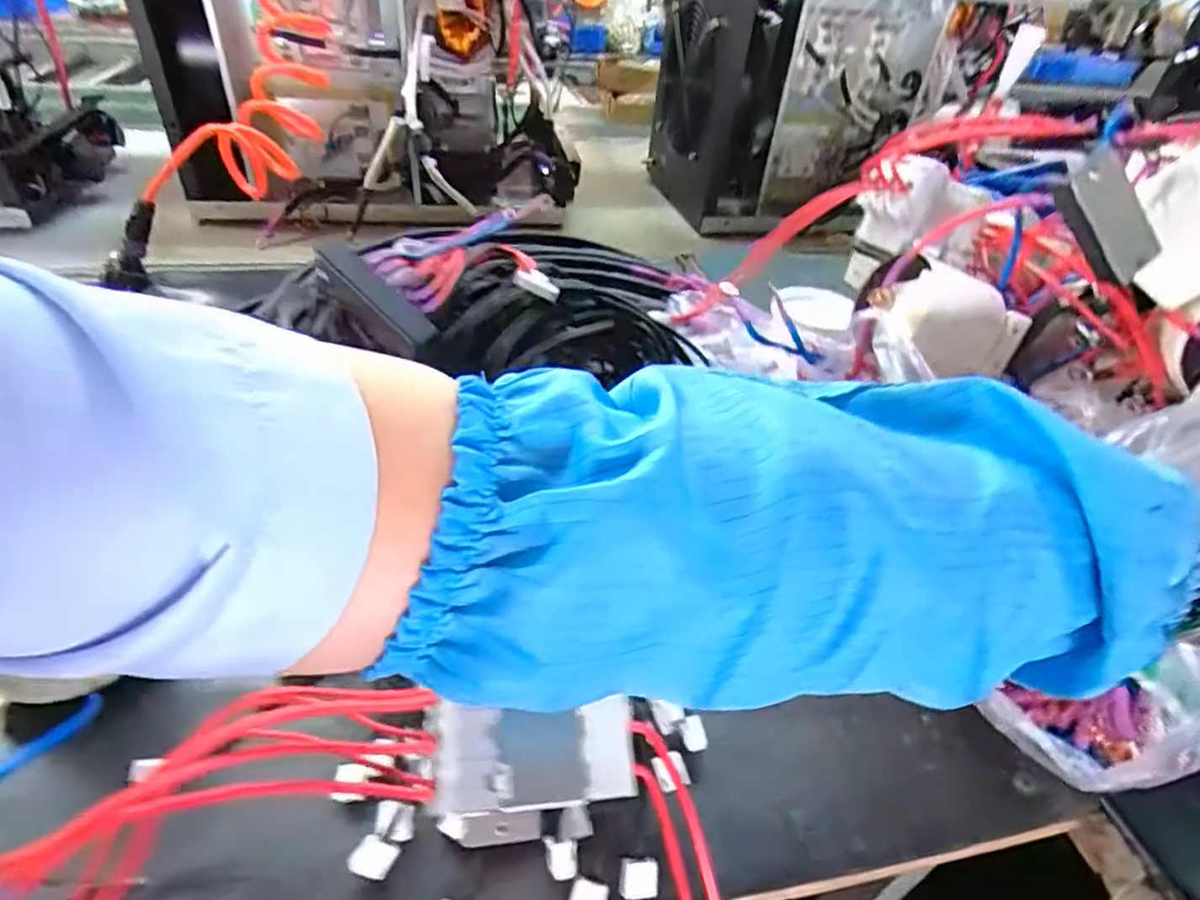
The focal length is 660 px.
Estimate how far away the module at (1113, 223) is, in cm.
37.7
